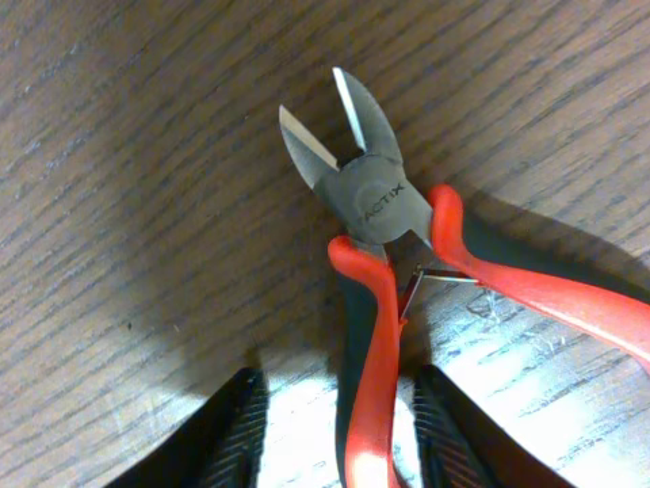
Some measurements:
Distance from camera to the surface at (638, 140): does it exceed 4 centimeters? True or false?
True
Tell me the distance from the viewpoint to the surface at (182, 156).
About 8.2 centimeters
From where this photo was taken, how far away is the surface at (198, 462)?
About 5.8 centimeters
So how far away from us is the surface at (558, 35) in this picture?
About 7.4 centimeters
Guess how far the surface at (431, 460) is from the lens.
About 8.3 centimeters
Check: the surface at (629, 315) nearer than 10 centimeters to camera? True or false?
True
